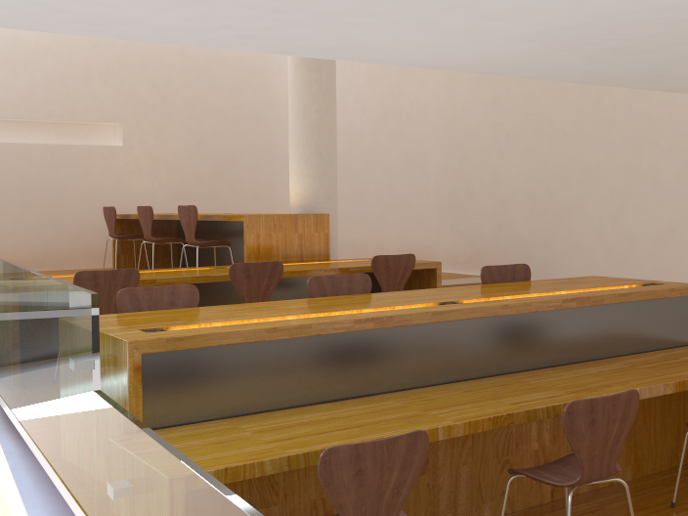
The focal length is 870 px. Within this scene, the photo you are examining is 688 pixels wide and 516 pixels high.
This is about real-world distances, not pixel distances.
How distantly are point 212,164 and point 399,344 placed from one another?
287 inches

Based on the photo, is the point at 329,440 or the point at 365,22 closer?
the point at 365,22

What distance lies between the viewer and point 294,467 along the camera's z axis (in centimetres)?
267

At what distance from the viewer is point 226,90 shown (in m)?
10.5

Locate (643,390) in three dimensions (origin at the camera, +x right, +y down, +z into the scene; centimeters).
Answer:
(122, 54, 357)

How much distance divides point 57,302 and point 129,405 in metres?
0.66

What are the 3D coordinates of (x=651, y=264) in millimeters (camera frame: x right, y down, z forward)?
(2330, 47, 6605)

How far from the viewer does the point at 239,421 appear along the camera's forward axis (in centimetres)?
307

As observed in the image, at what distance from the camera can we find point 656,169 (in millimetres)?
6524

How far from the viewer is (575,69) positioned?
1.22m

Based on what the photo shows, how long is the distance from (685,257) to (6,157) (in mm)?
6758

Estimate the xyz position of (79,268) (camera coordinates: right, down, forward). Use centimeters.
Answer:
(-294, 11, 961)

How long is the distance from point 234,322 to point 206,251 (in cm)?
575

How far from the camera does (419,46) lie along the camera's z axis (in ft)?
3.35

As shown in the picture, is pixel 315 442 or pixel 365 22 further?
pixel 315 442

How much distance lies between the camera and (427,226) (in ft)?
29.0

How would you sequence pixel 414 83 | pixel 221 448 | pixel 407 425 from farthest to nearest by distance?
pixel 414 83 > pixel 407 425 > pixel 221 448

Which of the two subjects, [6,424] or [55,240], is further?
[55,240]

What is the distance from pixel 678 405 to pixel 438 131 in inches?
183

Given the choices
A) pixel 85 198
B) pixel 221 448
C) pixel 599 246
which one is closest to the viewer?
pixel 221 448

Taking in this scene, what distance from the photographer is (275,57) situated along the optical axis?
10.8m

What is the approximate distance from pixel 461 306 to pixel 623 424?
909 millimetres

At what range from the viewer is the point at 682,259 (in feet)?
20.9
